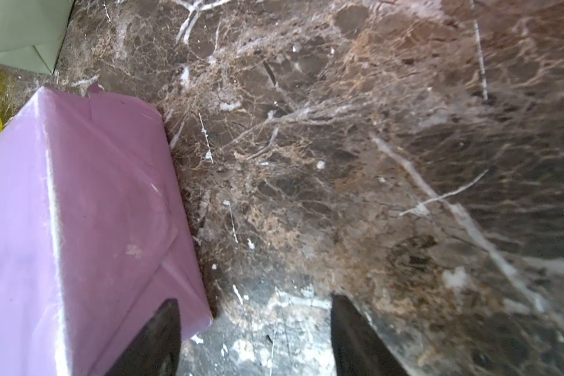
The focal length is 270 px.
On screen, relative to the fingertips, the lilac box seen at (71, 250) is higher.
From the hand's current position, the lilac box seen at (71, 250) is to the left.
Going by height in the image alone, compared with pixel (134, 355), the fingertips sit higher.
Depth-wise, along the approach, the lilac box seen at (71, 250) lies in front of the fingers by 2.2cm.
